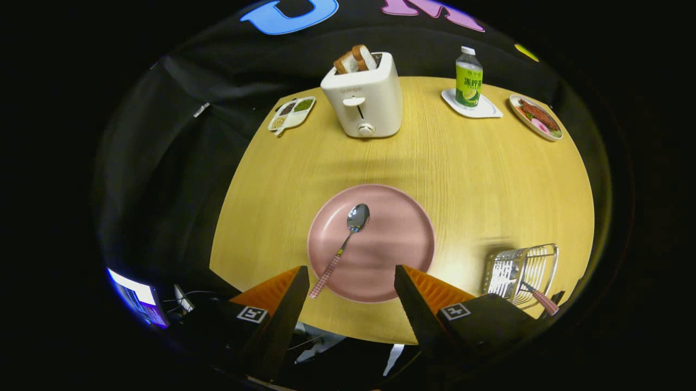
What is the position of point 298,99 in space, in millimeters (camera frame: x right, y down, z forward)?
(-192, -423, 516)

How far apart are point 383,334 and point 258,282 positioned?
28.2 centimetres

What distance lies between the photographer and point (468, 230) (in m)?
0.24

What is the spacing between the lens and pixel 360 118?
0.974 feet

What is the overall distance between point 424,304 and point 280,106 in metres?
0.78

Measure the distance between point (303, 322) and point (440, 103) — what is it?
2.153ft

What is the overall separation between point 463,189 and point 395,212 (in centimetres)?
12.9

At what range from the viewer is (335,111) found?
0.981 ft

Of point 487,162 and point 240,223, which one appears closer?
point 487,162

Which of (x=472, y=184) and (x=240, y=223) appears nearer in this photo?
(x=472, y=184)

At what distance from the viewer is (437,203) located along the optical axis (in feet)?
0.88

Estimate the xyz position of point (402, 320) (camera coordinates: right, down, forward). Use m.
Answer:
(0.079, 0.216, 0.216)

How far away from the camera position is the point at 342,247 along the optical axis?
0.28 m

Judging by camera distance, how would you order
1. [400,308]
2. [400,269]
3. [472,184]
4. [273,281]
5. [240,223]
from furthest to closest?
[240,223], [472,184], [400,308], [400,269], [273,281]

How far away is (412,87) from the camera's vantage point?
413 millimetres

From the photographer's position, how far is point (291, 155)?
41.8 cm

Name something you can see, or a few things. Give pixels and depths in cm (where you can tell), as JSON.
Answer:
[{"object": "wire holder", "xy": [524, 271]}, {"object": "spoon", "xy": [343, 247], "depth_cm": 28.1}, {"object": "fork", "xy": [538, 297]}]

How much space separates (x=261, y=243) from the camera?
34.5cm
